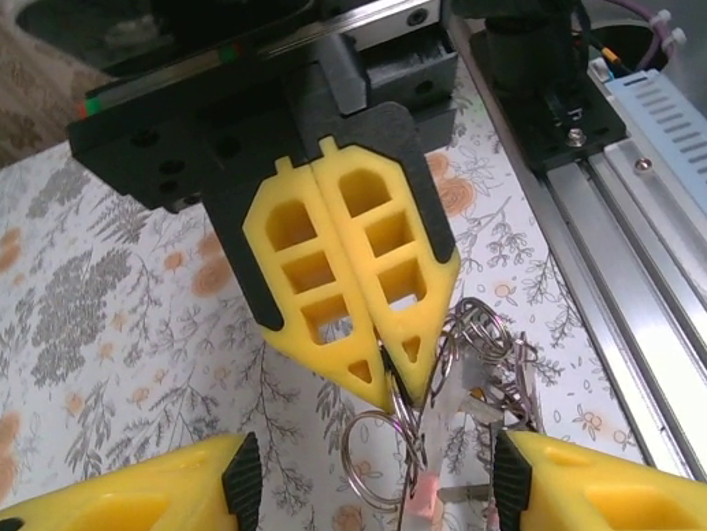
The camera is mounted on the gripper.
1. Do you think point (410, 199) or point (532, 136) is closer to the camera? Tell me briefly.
Point (410, 199), by the look of it.
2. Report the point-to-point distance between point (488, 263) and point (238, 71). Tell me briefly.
Around 25.8 cm, point to point.
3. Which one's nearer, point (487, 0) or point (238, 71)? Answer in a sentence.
Point (238, 71) is nearer.
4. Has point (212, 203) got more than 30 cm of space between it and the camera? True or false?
False.
